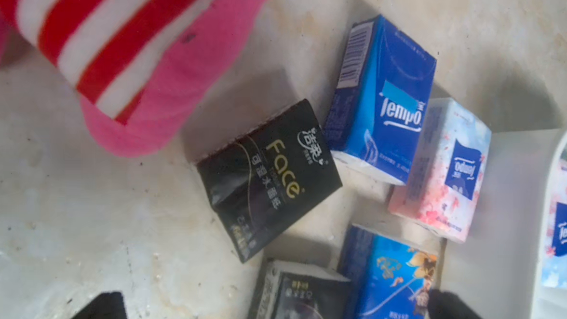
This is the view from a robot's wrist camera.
Operator: Could you tell me how far to the left or right the blue illustrated packet near (388, 269) is from the fingers, in cm? Just the number. Positive means right.
Robot: 5.7
Operator: Forward gap along the gripper's pointing direction between gripper tips and the blue illustrated packet near (388, 269), in cm? Just the number.
Robot: 5.9
